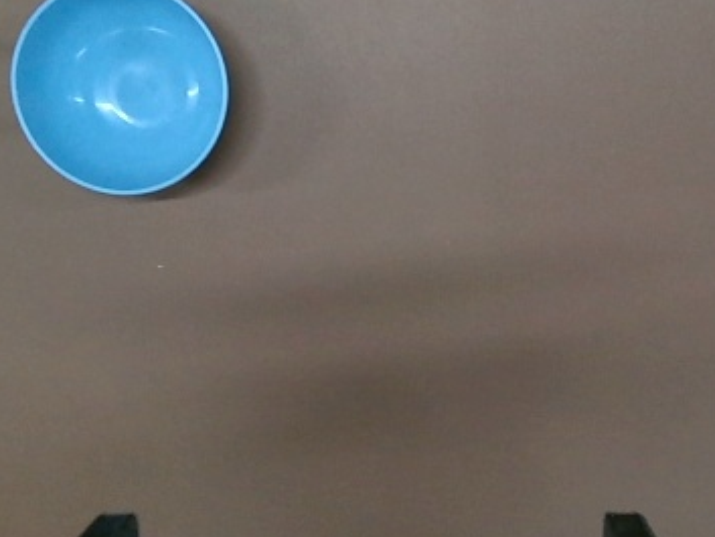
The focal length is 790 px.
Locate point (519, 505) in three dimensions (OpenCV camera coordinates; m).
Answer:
(0.124, 0.180, 0.596)

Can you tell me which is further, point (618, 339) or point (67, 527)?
point (67, 527)

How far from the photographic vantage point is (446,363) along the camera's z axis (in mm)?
577

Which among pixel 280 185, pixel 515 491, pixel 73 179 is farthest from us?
pixel 515 491

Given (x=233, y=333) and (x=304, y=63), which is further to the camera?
(x=233, y=333)

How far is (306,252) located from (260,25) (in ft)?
0.53

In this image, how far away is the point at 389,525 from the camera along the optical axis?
0.60 meters

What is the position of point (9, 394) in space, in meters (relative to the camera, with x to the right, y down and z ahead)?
(-0.253, 0.091, 0.599)

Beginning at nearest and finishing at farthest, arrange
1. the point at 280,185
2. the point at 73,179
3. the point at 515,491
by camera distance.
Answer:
the point at 73,179, the point at 280,185, the point at 515,491

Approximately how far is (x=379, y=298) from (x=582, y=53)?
0.22 meters

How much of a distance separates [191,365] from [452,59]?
0.29 meters

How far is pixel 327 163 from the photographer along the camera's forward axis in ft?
1.81

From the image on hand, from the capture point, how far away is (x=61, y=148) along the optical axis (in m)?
0.53

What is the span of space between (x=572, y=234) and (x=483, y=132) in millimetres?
97

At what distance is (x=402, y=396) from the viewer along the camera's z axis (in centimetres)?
58.3

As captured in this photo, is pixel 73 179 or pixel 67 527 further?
pixel 67 527

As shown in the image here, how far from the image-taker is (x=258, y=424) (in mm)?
594

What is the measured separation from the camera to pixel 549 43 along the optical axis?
20.75 inches

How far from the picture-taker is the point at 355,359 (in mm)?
580

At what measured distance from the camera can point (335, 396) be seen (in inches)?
23.07

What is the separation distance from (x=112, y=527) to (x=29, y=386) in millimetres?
491

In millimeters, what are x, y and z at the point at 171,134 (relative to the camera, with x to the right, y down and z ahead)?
(-126, -92, 543)

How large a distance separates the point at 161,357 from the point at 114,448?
8.0cm
